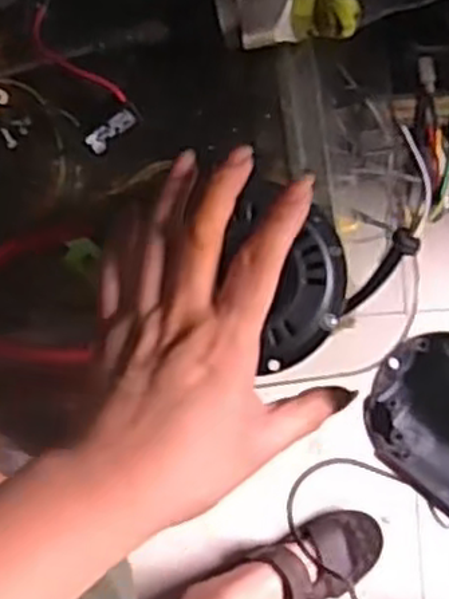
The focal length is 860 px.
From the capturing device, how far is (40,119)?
0.616 m

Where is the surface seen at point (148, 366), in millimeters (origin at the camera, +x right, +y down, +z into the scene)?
(-36, 31, 396)

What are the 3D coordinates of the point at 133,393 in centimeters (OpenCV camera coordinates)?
(-4.3, 4.3, 39.3)

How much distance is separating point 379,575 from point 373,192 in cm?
85.8

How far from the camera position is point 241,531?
4.429 feet

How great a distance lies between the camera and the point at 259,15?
492mm

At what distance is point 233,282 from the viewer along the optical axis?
399mm

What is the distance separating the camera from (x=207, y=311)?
398 millimetres

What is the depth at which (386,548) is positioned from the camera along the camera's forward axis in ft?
4.495

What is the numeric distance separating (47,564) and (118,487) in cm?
4.6

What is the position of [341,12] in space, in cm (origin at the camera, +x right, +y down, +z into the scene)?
(6.3, -15.8, 48.4)

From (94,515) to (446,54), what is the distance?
421mm

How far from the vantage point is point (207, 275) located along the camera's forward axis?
40.2 cm

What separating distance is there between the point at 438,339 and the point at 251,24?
0.677 ft

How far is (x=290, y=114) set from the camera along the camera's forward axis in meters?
0.541

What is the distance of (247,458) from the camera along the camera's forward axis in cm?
41.7

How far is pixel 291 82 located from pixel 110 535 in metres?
0.304
